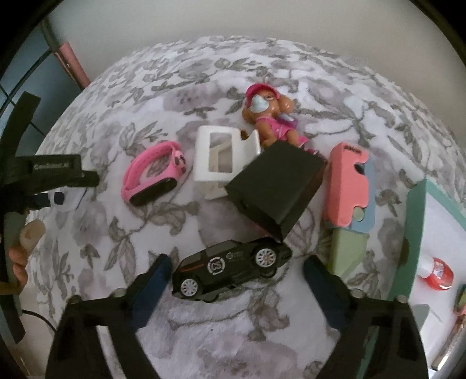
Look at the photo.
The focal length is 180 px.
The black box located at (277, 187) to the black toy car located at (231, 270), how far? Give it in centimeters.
Straight line: 5.0 cm.

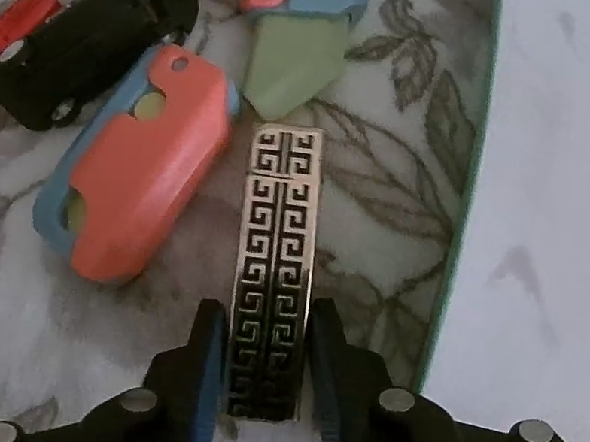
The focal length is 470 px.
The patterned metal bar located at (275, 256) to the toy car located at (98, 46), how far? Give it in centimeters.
Straight line: 8.7 cm.

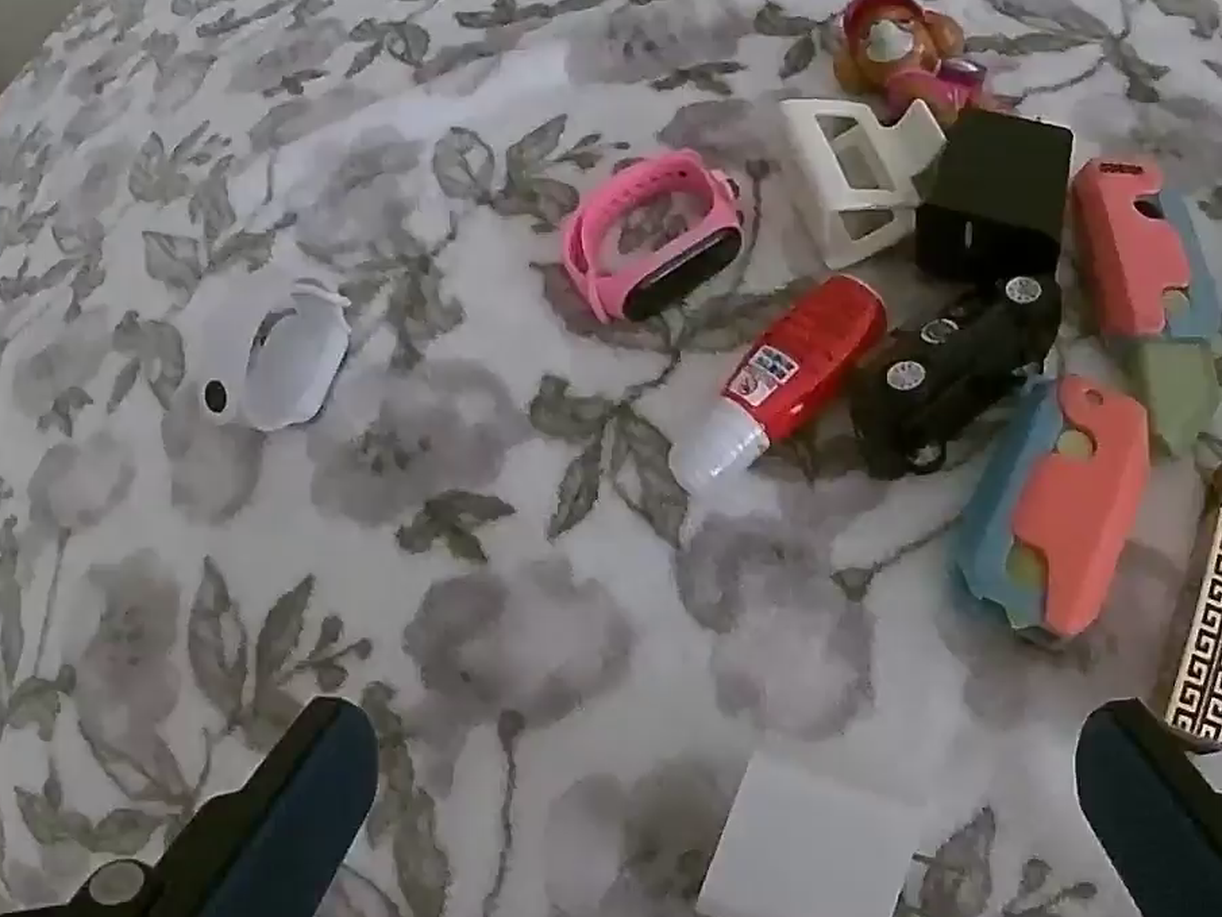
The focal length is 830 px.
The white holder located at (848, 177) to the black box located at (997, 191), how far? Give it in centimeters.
Straight line: 4.7 cm.

